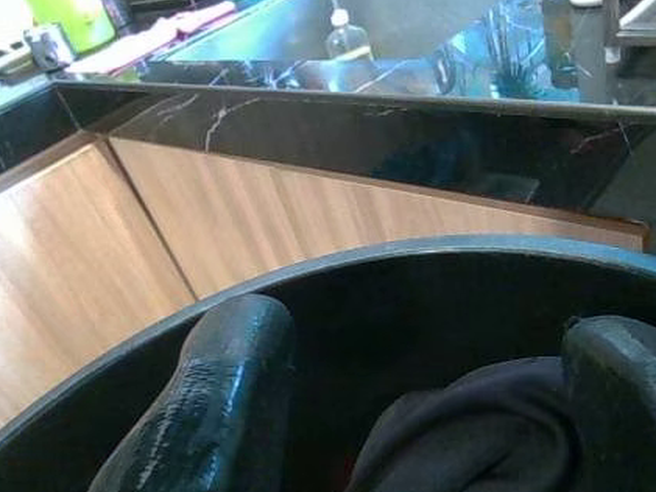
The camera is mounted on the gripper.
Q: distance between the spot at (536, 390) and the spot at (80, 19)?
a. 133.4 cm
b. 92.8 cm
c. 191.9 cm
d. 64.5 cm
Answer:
a
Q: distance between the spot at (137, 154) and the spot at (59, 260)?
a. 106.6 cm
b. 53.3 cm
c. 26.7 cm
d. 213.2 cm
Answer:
c
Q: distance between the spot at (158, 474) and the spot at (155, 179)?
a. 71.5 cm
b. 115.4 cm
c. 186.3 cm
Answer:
b
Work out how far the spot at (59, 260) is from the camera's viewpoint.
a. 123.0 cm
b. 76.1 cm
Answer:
a
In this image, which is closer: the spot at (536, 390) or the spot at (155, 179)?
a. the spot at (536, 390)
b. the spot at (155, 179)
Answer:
a
